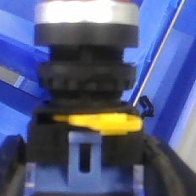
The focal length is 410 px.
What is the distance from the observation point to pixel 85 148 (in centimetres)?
11.2

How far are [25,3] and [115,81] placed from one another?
0.350m

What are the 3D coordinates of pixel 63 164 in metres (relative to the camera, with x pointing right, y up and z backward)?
(-0.009, -0.018, -0.113)

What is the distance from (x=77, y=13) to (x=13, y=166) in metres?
0.042

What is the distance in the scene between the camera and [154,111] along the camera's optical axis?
3.385 feet

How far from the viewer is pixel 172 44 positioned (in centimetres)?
109.2

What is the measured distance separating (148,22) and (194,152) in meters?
0.987

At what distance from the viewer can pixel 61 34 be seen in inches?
4.23

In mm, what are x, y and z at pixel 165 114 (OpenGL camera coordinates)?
(159, -37, -987)

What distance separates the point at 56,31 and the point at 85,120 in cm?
2.5

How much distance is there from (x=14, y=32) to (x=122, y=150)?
159 millimetres

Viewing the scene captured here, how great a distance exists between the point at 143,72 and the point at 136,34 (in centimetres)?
27.8

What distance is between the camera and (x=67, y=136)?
0.366ft

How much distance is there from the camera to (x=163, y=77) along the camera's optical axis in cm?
106.4

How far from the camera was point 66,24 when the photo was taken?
0.350 feet

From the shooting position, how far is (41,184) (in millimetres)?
114

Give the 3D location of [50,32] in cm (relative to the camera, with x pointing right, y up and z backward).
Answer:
(-1.3, 1.7, -10.9)

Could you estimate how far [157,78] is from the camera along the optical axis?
1.066 metres
